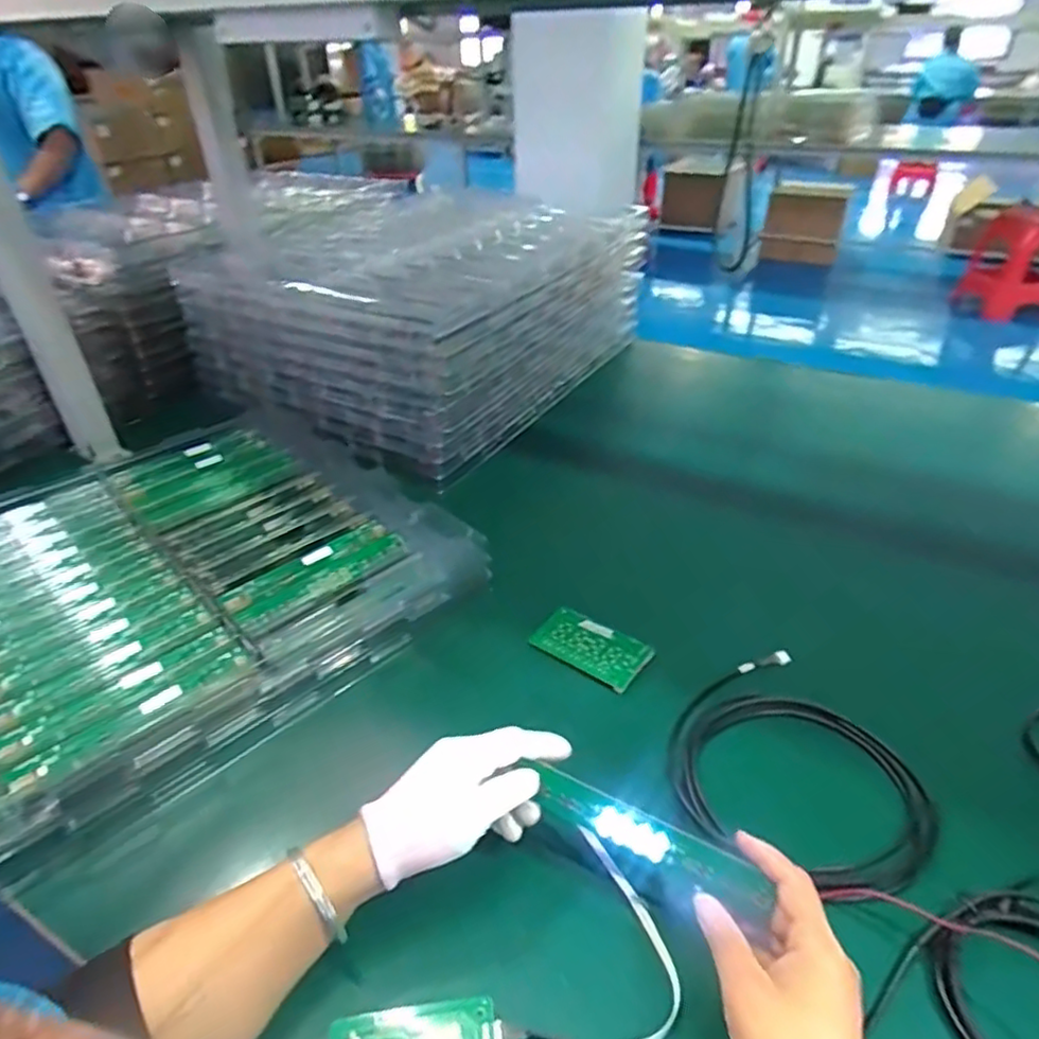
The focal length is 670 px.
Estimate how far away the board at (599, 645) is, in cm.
64.7
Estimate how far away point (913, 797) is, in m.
0.524
